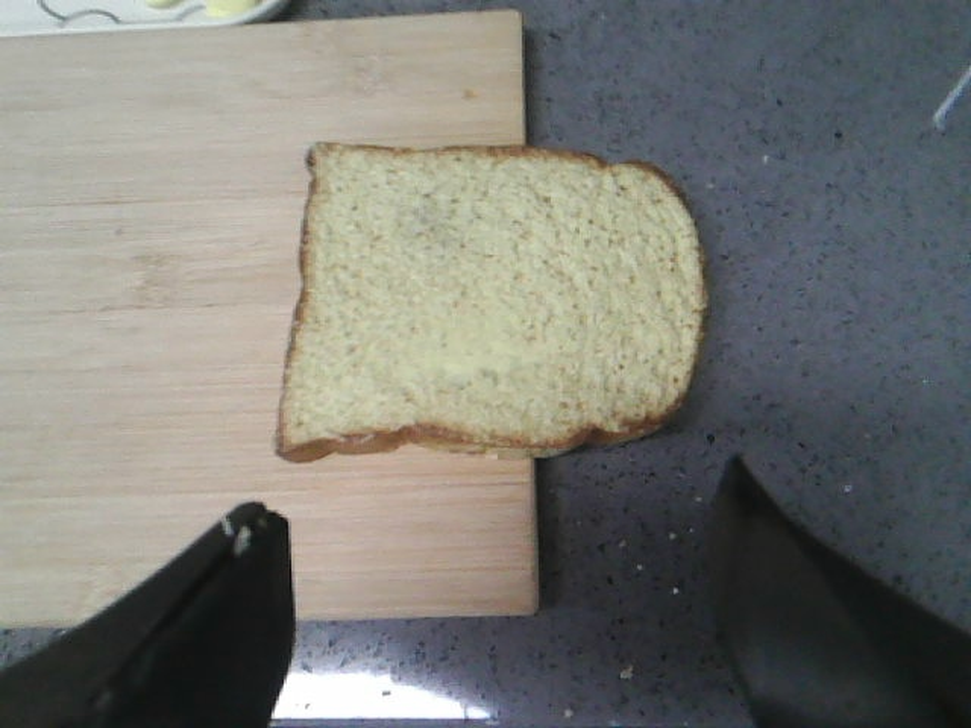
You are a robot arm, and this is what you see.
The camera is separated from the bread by 26 cm.
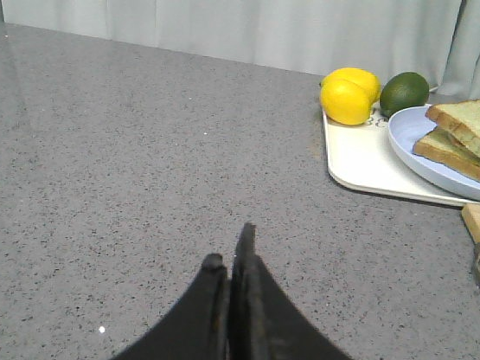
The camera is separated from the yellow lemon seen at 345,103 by 60 cm.
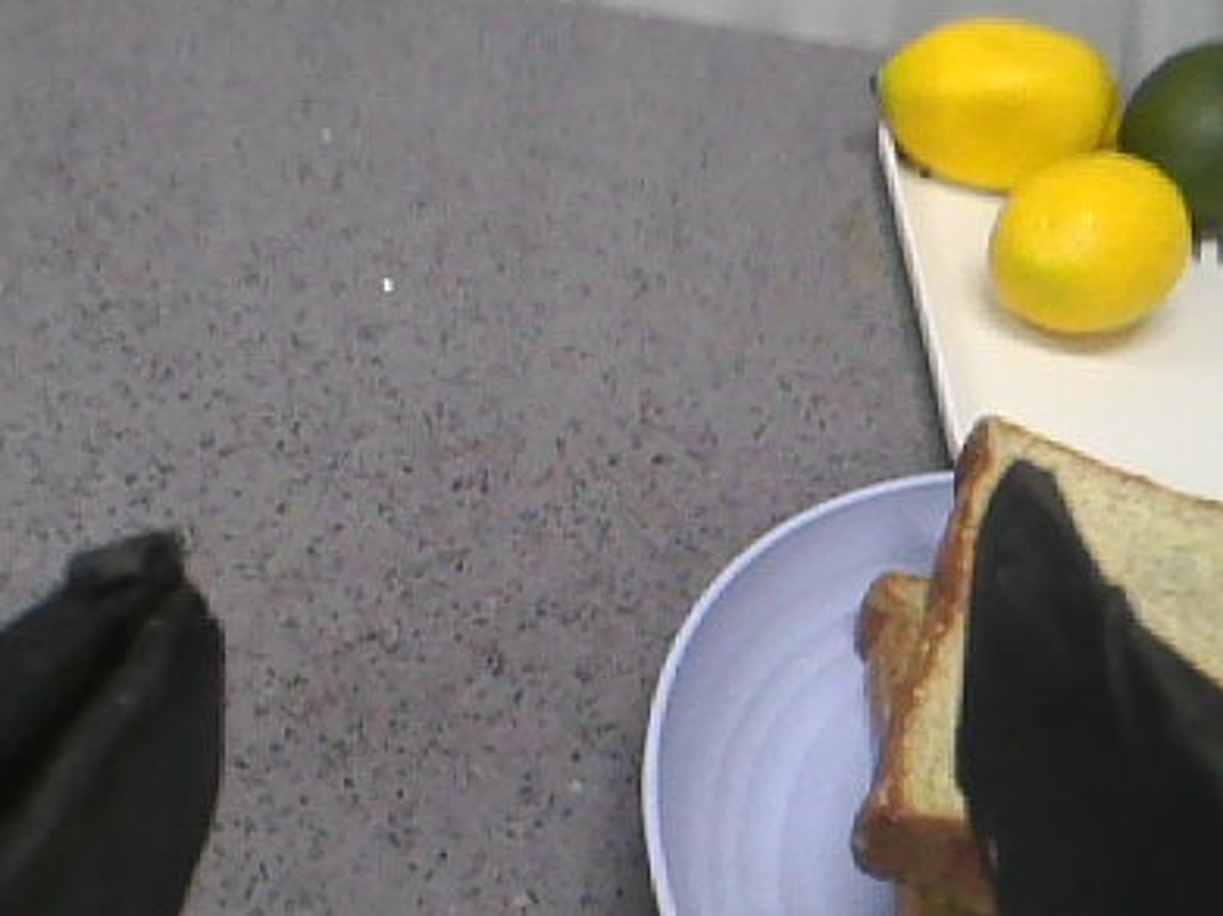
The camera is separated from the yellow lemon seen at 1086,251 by 48 cm.
